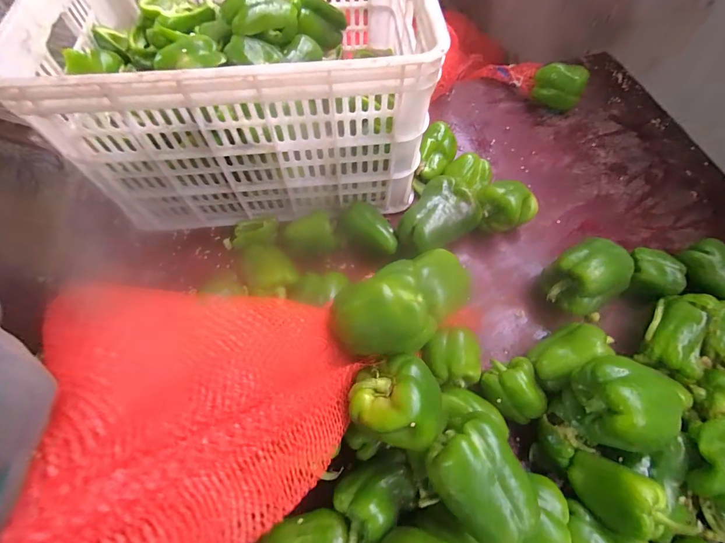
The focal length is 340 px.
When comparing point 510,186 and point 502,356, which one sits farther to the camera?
point 510,186

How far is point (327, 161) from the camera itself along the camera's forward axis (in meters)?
0.502

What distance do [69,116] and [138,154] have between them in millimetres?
76

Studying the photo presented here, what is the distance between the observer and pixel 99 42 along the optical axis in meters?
0.529

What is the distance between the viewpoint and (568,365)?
1.468 feet

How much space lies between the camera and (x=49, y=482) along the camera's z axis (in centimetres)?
16.8

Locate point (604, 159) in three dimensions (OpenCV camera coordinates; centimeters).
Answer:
(48.2, -22.2, 68.2)

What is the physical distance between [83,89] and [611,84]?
964 millimetres

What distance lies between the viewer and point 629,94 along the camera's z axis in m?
0.752

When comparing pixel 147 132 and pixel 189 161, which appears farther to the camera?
pixel 189 161

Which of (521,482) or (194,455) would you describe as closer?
(194,455)

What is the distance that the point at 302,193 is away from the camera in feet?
1.863

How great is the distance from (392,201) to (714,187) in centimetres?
60.4

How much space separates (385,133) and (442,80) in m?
0.347

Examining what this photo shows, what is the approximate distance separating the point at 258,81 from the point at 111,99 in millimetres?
167

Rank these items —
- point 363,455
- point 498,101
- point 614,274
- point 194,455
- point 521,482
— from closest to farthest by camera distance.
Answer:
point 194,455
point 521,482
point 363,455
point 614,274
point 498,101

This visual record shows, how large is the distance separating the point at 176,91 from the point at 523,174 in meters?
0.595

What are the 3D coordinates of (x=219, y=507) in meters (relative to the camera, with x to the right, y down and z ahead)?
(-0.095, 0.157, 0.228)

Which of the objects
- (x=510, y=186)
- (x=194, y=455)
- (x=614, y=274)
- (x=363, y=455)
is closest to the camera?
(x=194, y=455)

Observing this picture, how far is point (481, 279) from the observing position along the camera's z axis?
57.5 centimetres

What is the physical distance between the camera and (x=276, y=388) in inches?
11.20

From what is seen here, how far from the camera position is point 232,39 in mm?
472

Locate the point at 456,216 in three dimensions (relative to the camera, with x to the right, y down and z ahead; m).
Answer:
(0.148, -0.087, 0.541)
